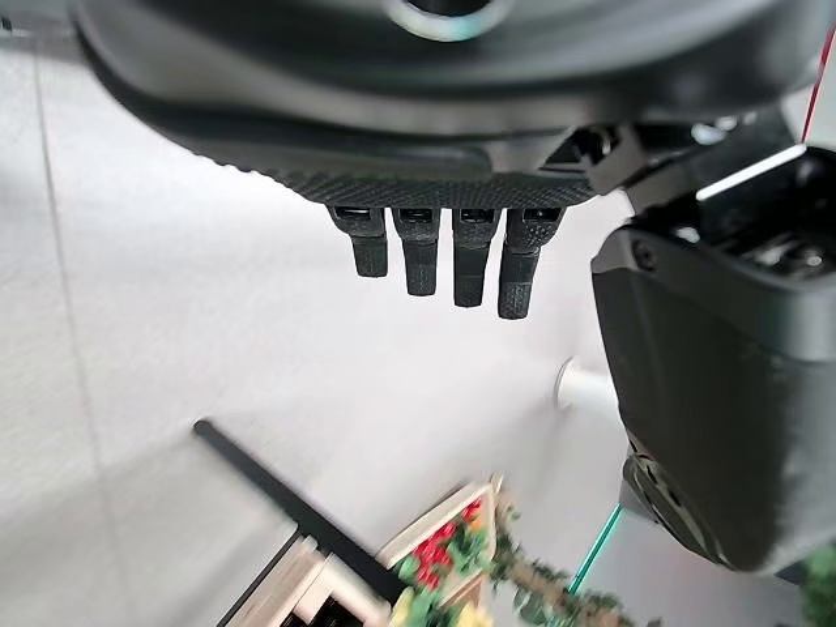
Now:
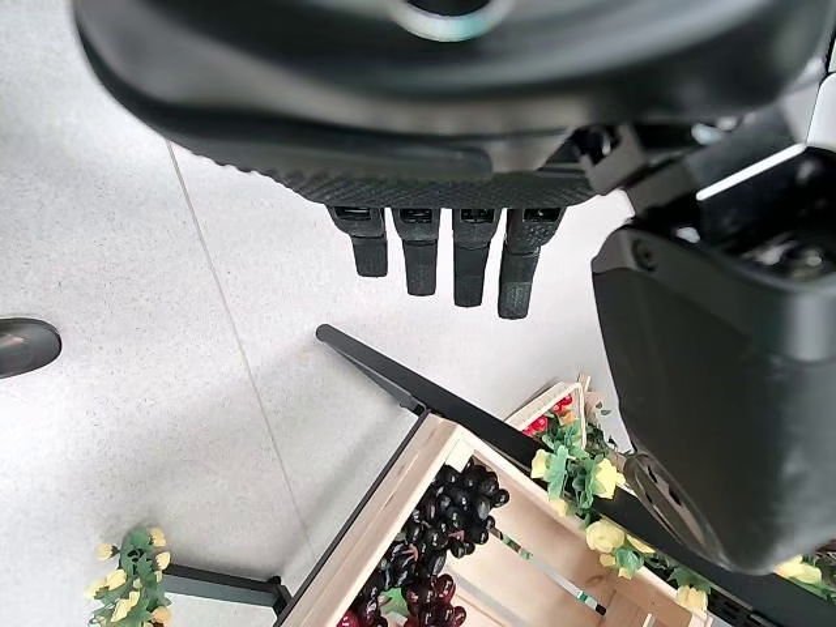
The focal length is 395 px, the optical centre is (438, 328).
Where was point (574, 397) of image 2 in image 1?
[483, 501]
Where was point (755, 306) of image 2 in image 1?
on the gripper
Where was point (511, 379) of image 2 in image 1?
[416, 478]
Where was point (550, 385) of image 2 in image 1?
[461, 486]
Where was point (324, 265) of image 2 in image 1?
[216, 355]
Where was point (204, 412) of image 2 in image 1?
[33, 517]
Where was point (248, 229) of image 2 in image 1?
[131, 314]
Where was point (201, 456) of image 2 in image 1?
[21, 571]
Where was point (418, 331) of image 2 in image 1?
[317, 426]
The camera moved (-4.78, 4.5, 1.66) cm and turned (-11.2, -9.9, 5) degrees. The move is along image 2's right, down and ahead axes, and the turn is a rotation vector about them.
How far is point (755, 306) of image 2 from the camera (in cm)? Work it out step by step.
In image 1: it moves with the camera, so can't triangulate
Estimated depth ≈ 5.0 cm
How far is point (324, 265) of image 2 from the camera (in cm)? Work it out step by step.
In image 1: (216, 355)
Lens distortion: small
Corrected for the turn = (216, 355) rotated by (11.2, 9.9, -5) degrees = (298, 293)
Disparity in y = 293 - 265 = 28 px
Pixels from centre = 293 - 328 = -35 px
Depth = (focal length · move down - pixels from centre · move ahead) / disparity = (395 · 4.5 - (-35) · 1.66) / 28 = (1777.5 - (-58.1)) / 28 = 1835.6 / 28 = 65.6 cm
